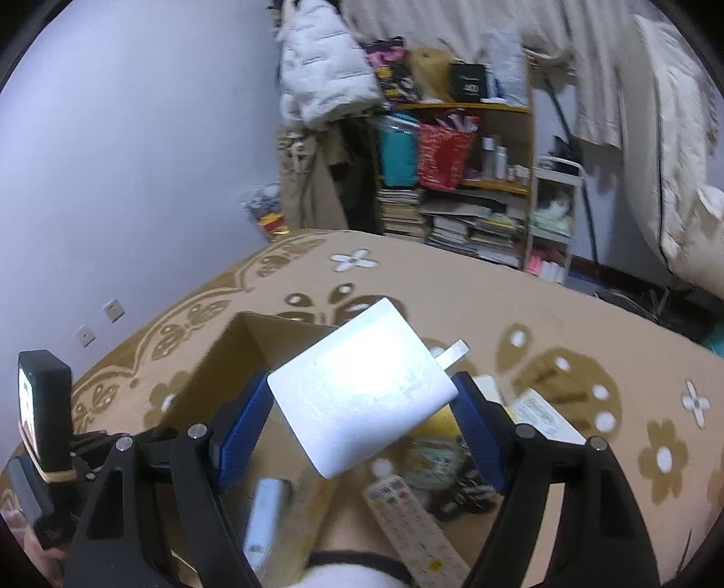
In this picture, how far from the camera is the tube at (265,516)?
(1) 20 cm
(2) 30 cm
(1)

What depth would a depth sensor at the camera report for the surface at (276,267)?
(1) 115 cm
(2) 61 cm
(2)

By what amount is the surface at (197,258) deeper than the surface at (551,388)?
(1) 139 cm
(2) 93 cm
(2)

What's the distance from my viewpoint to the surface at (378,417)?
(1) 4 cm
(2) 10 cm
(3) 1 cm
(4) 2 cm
(2)

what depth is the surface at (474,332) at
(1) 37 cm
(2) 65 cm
(1)

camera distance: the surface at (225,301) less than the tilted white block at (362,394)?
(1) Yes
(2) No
(2)

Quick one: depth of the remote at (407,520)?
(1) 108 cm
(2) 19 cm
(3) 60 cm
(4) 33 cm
(2)

